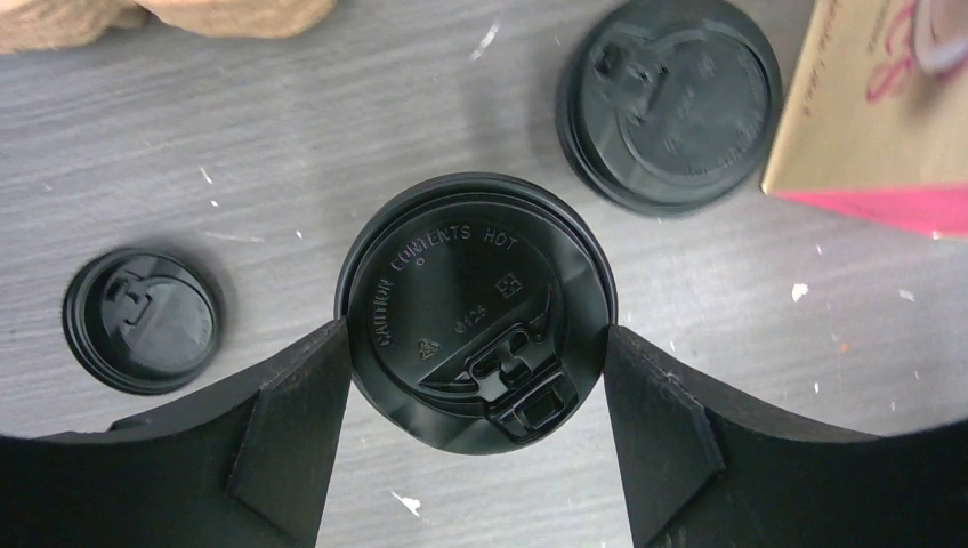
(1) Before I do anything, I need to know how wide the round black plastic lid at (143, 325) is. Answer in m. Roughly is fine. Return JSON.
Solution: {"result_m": 0.09}
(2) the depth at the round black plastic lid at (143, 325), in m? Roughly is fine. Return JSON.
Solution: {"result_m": 0.31}
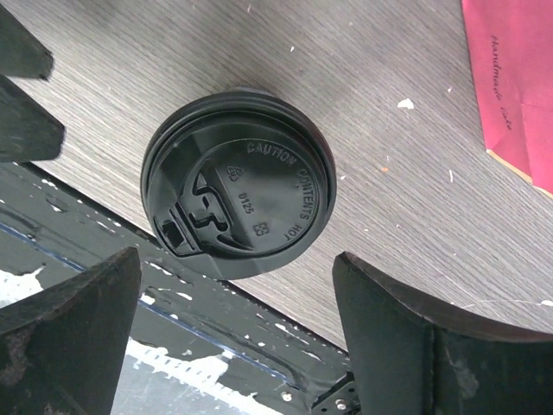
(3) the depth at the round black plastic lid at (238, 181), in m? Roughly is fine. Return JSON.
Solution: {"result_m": 0.16}
